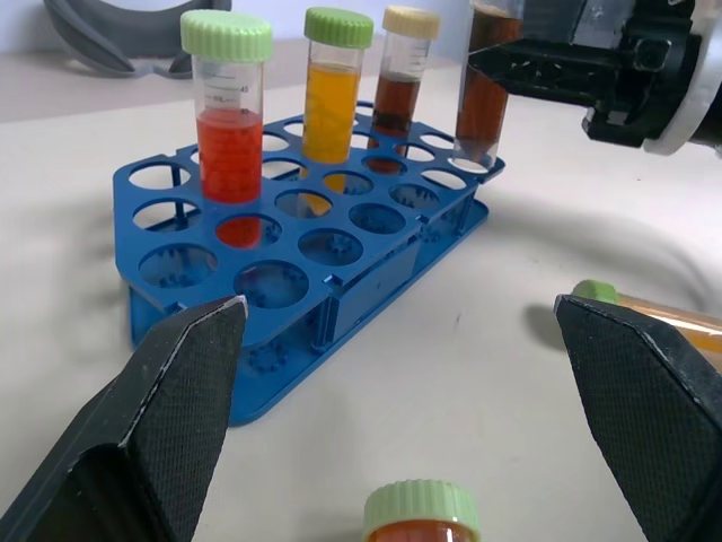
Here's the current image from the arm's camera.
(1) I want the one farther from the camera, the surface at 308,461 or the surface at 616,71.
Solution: surface at 616,71
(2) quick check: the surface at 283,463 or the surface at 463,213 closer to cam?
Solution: surface at 283,463
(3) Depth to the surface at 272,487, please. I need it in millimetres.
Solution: 150
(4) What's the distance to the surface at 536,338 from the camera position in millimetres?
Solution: 229
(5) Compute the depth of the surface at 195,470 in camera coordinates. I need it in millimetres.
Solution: 73
